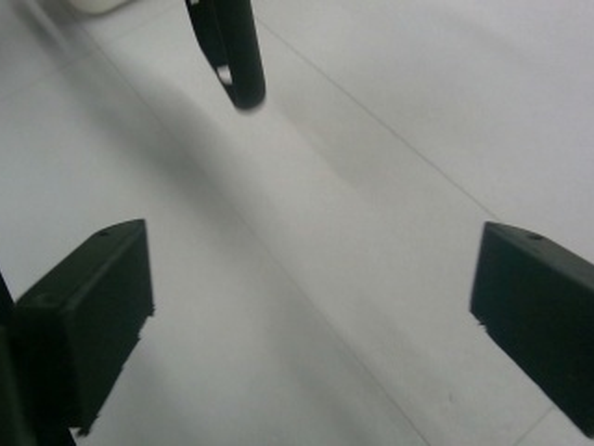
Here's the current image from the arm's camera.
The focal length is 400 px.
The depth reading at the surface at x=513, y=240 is 0.090 metres.
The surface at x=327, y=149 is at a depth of 0.214 metres.
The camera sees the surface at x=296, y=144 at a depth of 0.216 metres.
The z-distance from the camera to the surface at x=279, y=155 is 0.213 metres.
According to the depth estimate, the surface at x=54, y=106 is 0.235 metres from the camera.
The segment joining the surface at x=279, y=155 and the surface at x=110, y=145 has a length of 0.096 metres.
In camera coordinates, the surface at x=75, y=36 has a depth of 0.262 metres.
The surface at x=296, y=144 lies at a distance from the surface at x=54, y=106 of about 0.150 metres.
